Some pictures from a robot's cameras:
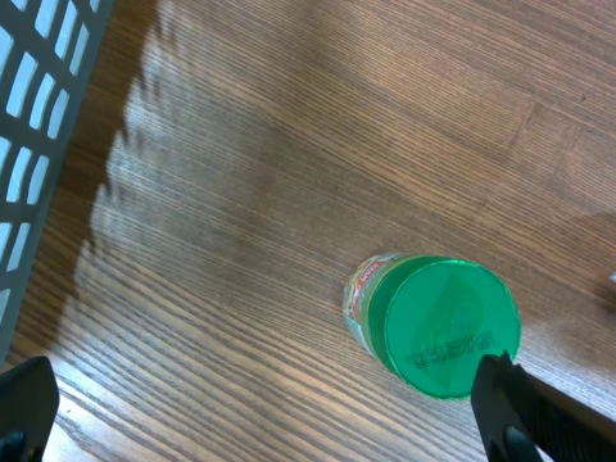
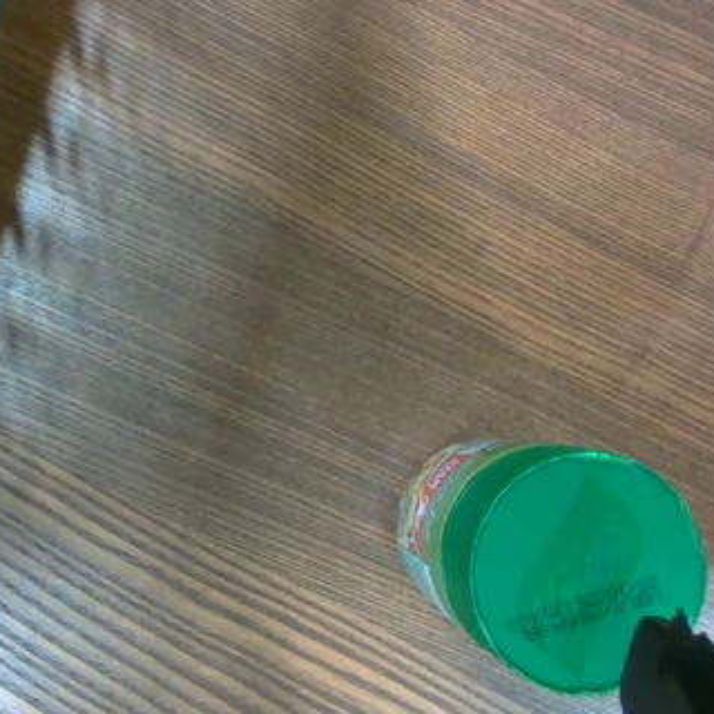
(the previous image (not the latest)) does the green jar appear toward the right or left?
right

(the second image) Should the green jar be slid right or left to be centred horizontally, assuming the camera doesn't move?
left

